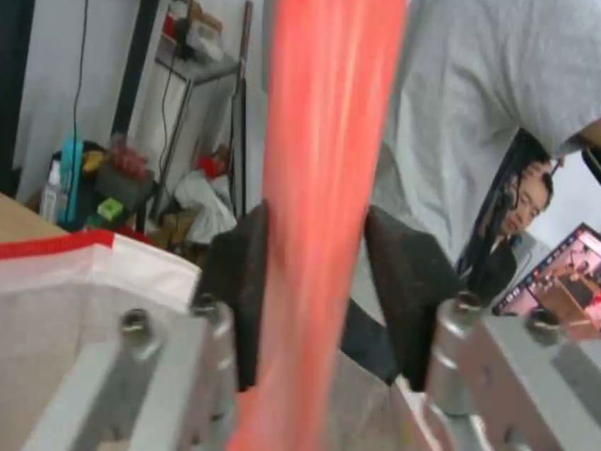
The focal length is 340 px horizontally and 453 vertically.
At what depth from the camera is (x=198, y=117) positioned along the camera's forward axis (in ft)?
6.546

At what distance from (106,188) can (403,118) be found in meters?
0.871

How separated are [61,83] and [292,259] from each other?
1106 mm

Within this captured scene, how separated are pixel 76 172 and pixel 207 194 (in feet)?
3.639

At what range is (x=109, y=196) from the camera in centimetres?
104.5

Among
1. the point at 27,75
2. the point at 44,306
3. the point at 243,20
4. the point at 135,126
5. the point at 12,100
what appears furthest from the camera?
the point at 243,20

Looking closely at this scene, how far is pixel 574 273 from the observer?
122.6 centimetres

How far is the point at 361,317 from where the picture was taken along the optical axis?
0.833m

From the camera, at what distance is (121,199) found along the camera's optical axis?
106.4cm

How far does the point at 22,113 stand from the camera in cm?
84.4

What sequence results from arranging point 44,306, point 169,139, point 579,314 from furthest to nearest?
point 169,139 > point 579,314 > point 44,306

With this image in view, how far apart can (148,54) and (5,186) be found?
28.12 inches

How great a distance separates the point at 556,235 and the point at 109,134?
278.8 cm

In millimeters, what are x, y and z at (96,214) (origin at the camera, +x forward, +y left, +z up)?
(994, 604, 24)

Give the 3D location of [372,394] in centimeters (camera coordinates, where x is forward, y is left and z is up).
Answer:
(26.3, -5.5, -9.7)

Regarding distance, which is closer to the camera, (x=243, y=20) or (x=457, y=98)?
(x=457, y=98)

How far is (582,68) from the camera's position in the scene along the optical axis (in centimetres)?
55.6

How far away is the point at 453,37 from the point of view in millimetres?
687

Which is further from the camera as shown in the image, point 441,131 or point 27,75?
point 27,75

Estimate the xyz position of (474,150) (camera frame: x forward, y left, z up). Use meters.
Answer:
(0.702, -0.348, 0.113)

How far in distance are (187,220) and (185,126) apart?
374 millimetres

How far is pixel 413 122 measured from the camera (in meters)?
0.751

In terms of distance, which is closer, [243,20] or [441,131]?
[441,131]
